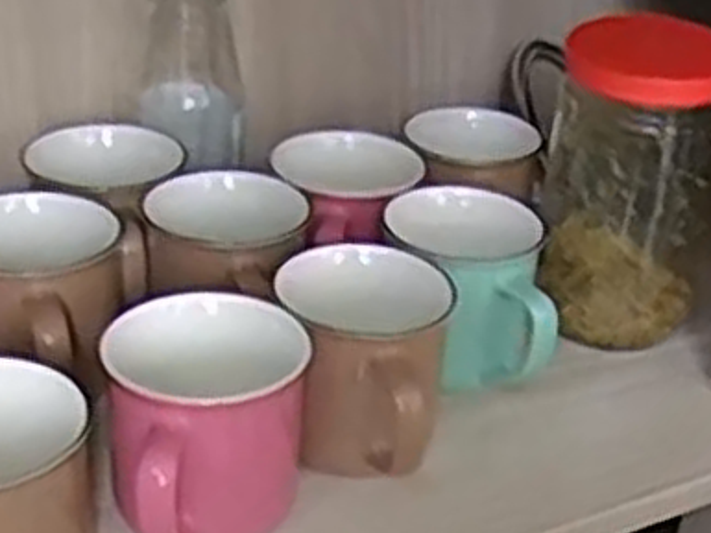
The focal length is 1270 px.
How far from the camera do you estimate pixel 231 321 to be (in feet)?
1.86

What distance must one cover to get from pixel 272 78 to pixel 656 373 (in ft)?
1.00

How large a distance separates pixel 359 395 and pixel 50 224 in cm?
17.0

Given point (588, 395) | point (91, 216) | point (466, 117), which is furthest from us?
point (466, 117)

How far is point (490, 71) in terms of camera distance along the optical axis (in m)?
0.91

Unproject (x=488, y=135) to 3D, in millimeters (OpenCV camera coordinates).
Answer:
(83, -82, 790)

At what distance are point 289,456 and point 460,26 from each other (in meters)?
0.41

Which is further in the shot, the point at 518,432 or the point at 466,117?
the point at 466,117

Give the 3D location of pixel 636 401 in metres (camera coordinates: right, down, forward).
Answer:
(0.157, 0.075, 0.700)

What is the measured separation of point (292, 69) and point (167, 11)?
0.12 metres

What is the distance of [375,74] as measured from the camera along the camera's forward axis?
864 mm

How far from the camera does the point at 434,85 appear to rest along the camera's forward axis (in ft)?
2.92

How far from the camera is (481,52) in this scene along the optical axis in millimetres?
898

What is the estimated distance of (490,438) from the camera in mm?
661

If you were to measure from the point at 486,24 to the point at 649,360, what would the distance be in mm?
290

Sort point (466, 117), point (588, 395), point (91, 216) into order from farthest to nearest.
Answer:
point (466, 117) → point (588, 395) → point (91, 216)

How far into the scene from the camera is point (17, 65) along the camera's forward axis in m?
0.74

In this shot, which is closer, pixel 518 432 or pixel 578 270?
pixel 518 432

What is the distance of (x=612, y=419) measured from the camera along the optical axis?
2.256 ft

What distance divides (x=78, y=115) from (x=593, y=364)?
0.33m

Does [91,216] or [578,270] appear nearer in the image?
[91,216]

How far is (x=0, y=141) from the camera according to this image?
754 millimetres

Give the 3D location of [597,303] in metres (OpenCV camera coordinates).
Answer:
(0.139, 0.021, 0.724)
